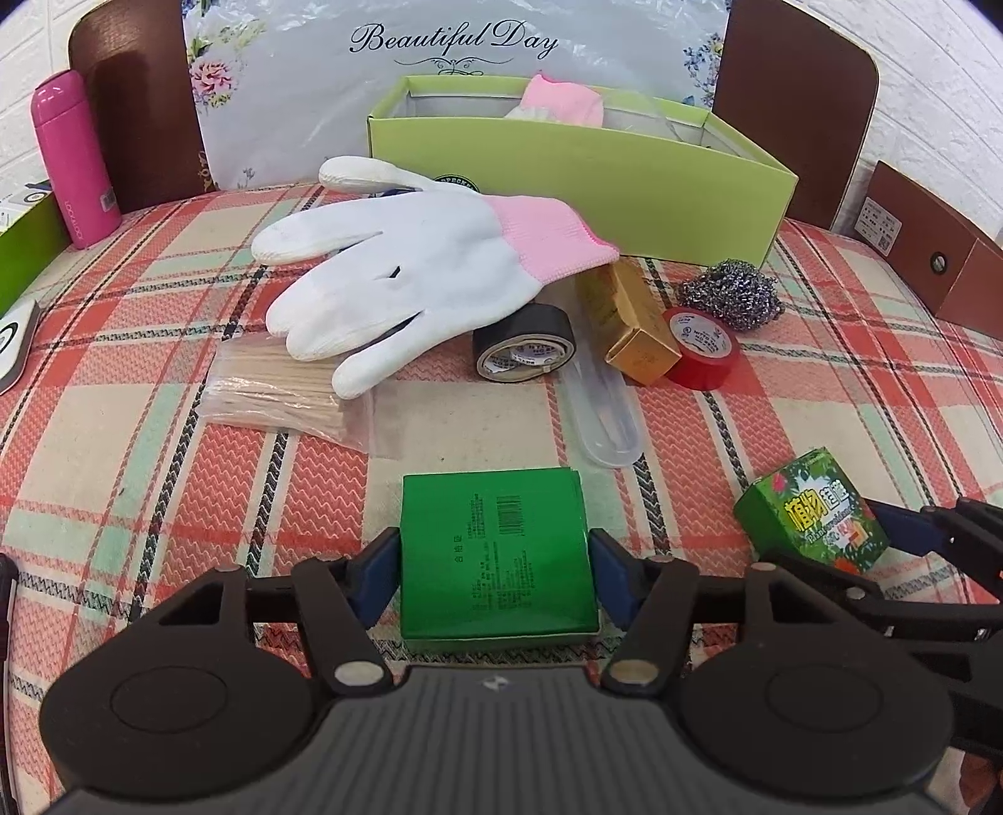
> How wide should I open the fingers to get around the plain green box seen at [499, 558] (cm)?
Approximately 5.6 cm
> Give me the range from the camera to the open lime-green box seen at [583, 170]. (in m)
Approximately 0.245 m
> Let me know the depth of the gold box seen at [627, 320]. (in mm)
Approximately 199 mm
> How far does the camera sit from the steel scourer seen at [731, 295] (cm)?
Approximately 23.0 cm
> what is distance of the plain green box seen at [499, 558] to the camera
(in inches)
Approximately 5.4 in
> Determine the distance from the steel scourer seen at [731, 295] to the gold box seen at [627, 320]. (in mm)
Approximately 83 mm
